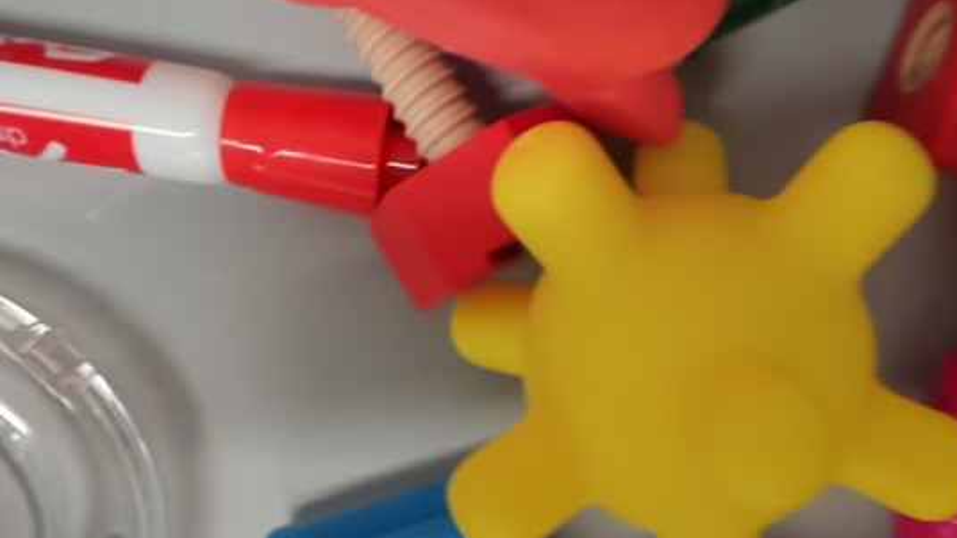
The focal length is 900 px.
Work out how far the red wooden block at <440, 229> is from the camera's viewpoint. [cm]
12.4 centimeters.
